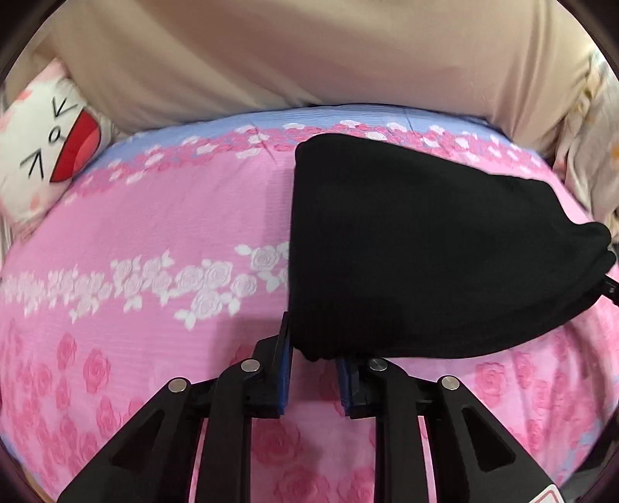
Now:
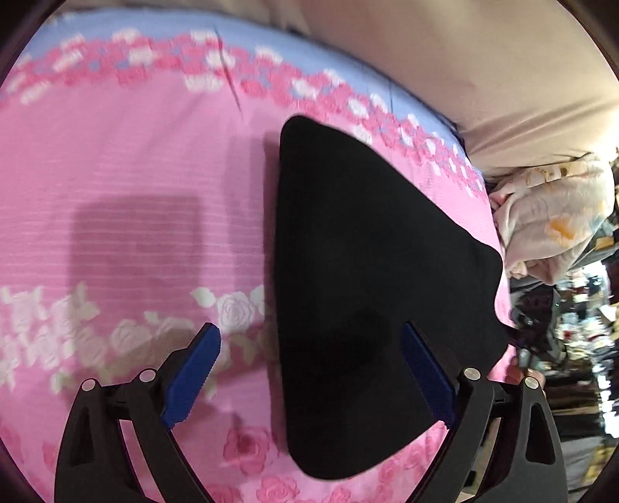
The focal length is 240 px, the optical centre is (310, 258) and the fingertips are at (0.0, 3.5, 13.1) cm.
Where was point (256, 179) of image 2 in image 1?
[287, 190]
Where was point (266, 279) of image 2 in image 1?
[290, 238]
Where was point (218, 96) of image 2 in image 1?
[258, 157]
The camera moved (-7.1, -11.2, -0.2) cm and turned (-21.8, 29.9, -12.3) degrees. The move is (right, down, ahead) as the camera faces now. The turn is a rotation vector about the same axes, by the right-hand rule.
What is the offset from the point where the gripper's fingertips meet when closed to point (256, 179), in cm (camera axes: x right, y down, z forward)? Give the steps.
Match in image 1: (287, 190)
Lens distortion: small
Without the rotation = (287, 190) rotated by (21.8, -29.9, 12.3) degrees = (151, 15)
Disparity in y = 15 - 179 = -164 px
Pixels from centre = 15 - 258 = -243 px
Depth = (focal length * move down - pixels from centre * move ahead) / disparity = (240 * (-11.2) - (-243) * (-0.2)) / (-164) = (-2688 - 48.6) / (-164) = -2736.6 / (-164) = 16.7 cm
Right of the camera: about -4.0 cm
Down from the camera: about -5.8 cm
From the fingertips = (right, down, depth) - fingertips = (-4.0, -5.8, 16.7) - (0.0, 3.5, 13.1) = (-4.0, -9.3, 3.6) cm
Between the fingers? no
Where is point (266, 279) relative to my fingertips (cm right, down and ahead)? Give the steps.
Match in image 1: (290, 238)
Lens distortion: small
Without the rotation = (290, 238) rotated by (21.8, -29.9, 12.3) degrees = (149, 97)
Disparity in y = 97 - 279 = -182 px
Pixels from centre = 97 - 258 = -161 px
Depth = (focal length * move down - pixels from centre * move ahead) / disparity = (240 * (-11.2) - (-161) * (-0.2)) / (-182) = (-2688 - 32.2) / (-182) = -2720.2 / (-182) = 14.9 cm
Right of the camera = (x - centre x) * depth / focal length = (266 - 310) * 14.9 / 240 = -2.7 cm
Down from the camera = (y - centre y) * depth / focal length = (279 - 258) * 14.9 / 240 = 1.3 cm
From the fingertips = (right, down, depth) - fingertips = (-2.7, 1.3, 14.9) - (0.0, 3.5, 13.1) = (-2.7, -2.2, 1.8) cm
Between the fingers? no
